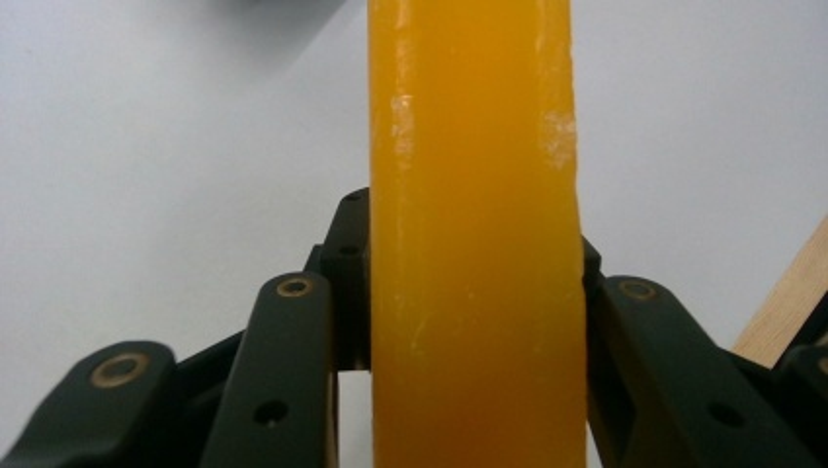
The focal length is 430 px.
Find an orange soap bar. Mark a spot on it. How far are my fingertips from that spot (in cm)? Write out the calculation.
Where the fingertips would meet: at (432, 215), depth ≈ 10.8 cm
Orange soap bar: at (479, 336), depth ≈ 7.0 cm
Ahead = object depth - fingertip depth = 7.0 - 10.8 = -3.8 cm
Right of the fingertips ≈ 0.6 cm
Down from the fingertips ≈ 2.2 cm
Distance = √(ahead² + right² + down²) = √((-3.8)² + 0.6² + 2.2²) = 4.4 cm
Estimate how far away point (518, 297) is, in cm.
7.1
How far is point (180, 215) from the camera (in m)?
0.198
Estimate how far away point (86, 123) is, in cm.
20.4
